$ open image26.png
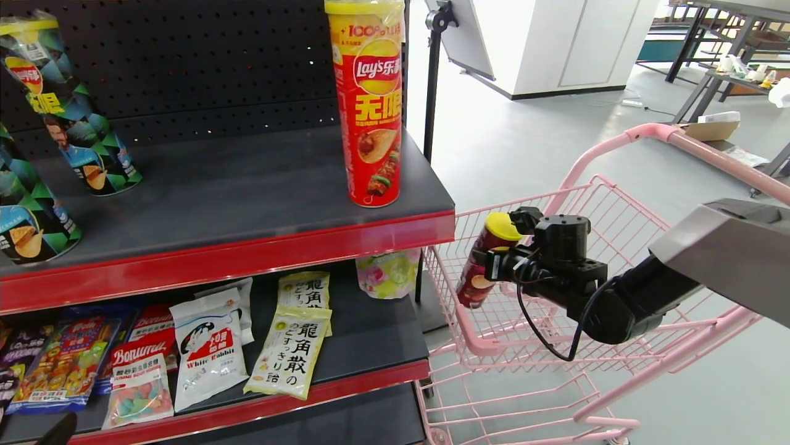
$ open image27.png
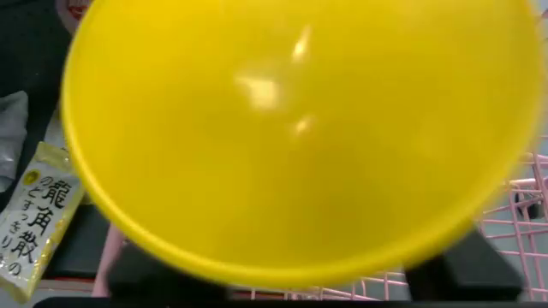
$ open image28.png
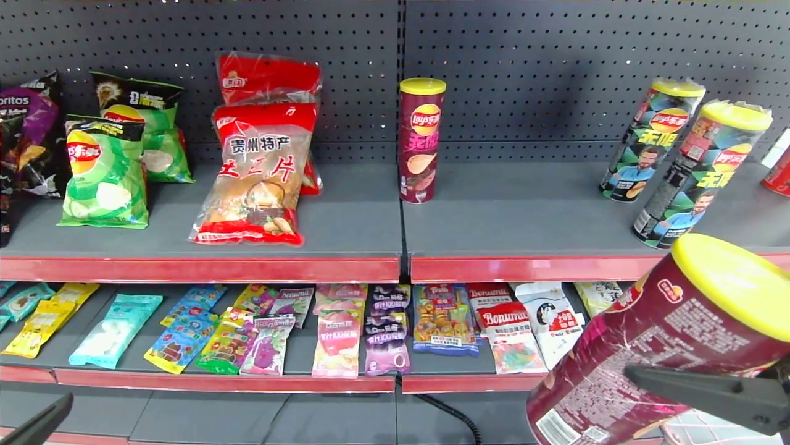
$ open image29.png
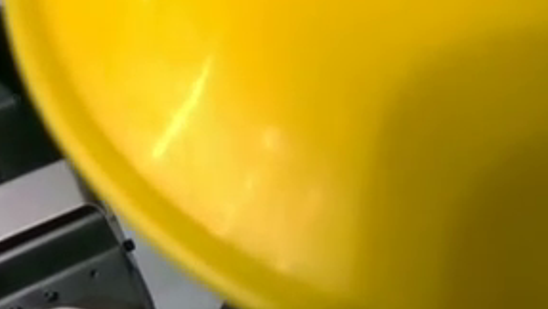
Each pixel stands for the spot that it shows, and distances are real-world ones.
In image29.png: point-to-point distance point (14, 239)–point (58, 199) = 4 centimetres
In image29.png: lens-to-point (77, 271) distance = 50 centimetres
